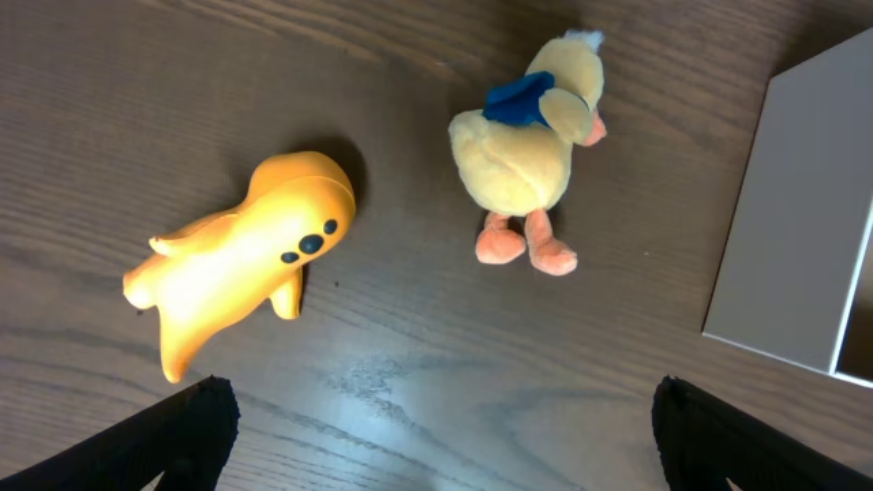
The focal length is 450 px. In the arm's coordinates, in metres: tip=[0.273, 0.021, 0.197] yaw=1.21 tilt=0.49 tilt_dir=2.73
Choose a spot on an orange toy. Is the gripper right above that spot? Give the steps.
Orange toy: pixel (223, 265)
Where the gripper would land: (429, 304)
Offset right in the picture ≈ -0.113 m
Offset up in the picture ≈ 0.027 m
Picture right, in the arm's axes = (cos(yaw), sin(yaw)) = (cos(1.21), sin(1.21)) = (0.353, 0.936)
Picture up, in the arm's axes = (-sin(yaw), cos(yaw)) = (-0.936, 0.353)
Move = offset right × picture right + offset up × picture up = -0.113 × (0.353, 0.936) + 0.027 × (-0.936, 0.353) = (-0.065, -0.096) m
New position = tip + move = (0.273, 0.021) + (-0.065, -0.096) = (0.208, -0.075) m
Length of the move = √((-0.065)² + (-0.096)²) = 0.116 m
Lined up (within 0.02 m)? 0.116 ≥ 0.02, so no
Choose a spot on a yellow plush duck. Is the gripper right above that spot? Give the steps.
Yellow plush duck: pixel (513, 137)
Where the gripper would land: (429, 304)
Offset right in the picture ≈ 0.045 m
Offset up in the picture ≈ 0.098 m
Picture right, in the arm's axes = (cos(yaw), sin(yaw)) = (cos(1.21), sin(1.21)) = (0.353, 0.936)
Picture up, in the arm's axes = (-sin(yaw), cos(yaw)) = (-0.936, 0.353)
Move = offset right × picture right + offset up × picture up = 0.045 × (0.353, 0.936) + 0.098 × (-0.936, 0.353) = (-0.076, 0.077) m
New position = tip + move = (0.273, 0.021) + (-0.076, 0.077) = (0.197, 0.098) m
Length of the move = √((-0.076)² + 0.077²) = 0.108 m
Lined up (within 0.02 m)? 0.108 ≥ 0.02, so no
